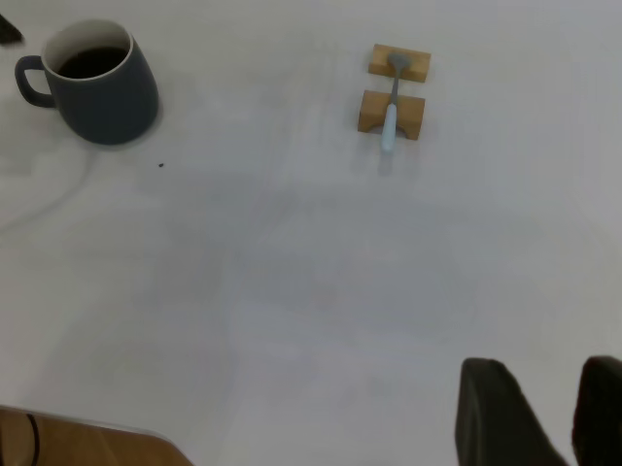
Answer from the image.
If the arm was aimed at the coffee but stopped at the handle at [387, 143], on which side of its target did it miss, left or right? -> Right.
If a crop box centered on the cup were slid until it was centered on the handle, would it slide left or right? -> Right.
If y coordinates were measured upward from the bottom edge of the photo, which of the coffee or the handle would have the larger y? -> The coffee.
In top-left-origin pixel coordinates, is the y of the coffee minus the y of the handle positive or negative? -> Negative.
